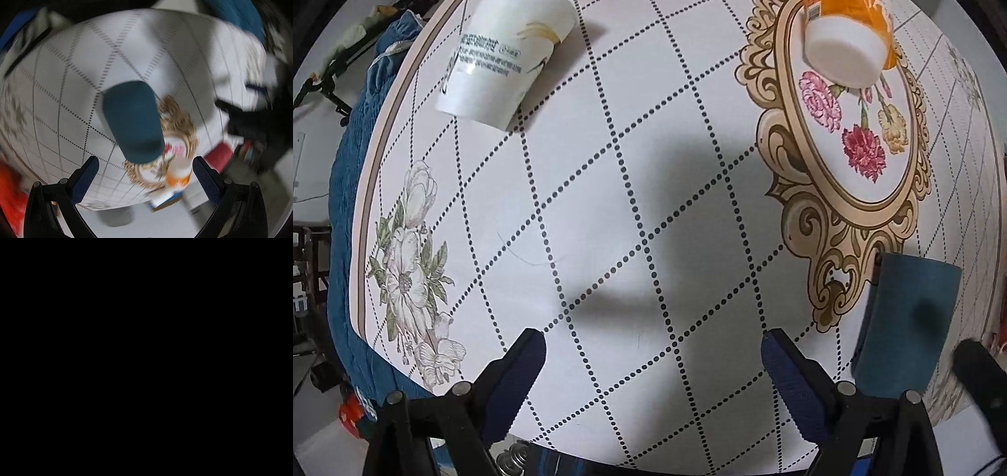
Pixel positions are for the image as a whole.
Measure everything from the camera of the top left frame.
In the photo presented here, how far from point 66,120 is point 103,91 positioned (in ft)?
0.298

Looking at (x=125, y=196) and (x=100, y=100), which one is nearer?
(x=100, y=100)

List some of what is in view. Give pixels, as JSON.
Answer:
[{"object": "teal cup", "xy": [132, 121]}]

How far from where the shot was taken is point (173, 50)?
0.484ft

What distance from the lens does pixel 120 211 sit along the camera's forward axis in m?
0.952

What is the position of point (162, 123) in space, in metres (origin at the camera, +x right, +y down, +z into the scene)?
(0.034, -0.002, 0.228)

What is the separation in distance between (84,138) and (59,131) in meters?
0.056

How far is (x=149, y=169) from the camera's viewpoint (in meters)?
0.316

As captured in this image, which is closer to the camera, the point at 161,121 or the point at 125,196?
the point at 161,121

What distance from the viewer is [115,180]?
1.029ft

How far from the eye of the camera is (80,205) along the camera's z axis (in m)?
0.399

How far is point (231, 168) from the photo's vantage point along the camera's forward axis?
132.22 inches

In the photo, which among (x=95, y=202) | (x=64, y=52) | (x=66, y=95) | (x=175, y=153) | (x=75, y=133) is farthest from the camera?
(x=95, y=202)

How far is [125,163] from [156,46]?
0.267 meters

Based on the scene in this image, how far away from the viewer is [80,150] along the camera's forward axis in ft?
0.700

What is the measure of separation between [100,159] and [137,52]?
23.7 centimetres

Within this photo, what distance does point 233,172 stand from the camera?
320.1 cm

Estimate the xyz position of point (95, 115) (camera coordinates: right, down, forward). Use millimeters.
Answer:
(-86, -16, 180)
